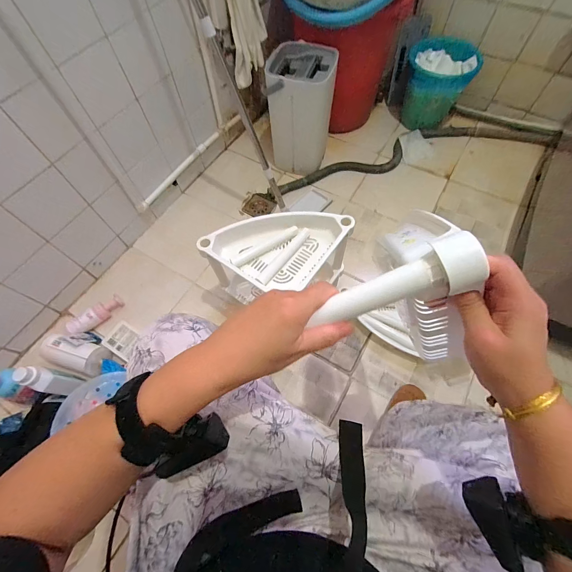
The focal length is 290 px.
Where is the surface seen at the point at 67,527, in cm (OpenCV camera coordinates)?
(-16.7, 18.4, 22.4)

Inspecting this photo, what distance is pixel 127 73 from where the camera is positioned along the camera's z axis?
0.830m

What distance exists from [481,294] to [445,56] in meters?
1.486

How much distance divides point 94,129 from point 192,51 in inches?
17.02

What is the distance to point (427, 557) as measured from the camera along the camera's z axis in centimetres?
34.8

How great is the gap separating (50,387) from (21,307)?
30.2cm

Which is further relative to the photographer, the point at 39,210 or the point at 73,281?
the point at 73,281

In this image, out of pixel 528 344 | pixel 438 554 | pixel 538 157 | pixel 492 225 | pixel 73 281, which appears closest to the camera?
pixel 528 344

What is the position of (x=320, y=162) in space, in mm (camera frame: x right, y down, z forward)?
(152, -538, 1272)

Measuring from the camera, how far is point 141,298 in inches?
40.49

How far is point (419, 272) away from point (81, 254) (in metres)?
1.071

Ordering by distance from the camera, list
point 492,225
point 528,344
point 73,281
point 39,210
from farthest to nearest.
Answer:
point 492,225 → point 73,281 → point 39,210 → point 528,344

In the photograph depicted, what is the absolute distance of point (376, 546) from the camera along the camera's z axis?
36.6 cm

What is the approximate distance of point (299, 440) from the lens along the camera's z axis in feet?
1.191

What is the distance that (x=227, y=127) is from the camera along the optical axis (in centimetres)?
125.3

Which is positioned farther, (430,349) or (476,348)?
(430,349)

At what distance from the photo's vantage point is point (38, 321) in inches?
37.44

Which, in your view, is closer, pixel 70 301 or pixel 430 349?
pixel 430 349

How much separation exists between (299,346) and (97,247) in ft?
3.316

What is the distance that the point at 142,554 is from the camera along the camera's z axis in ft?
1.157

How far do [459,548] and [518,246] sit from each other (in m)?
1.116

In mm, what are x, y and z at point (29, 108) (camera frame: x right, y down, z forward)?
(-583, -404, 667)

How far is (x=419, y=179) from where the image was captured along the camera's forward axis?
4.119ft
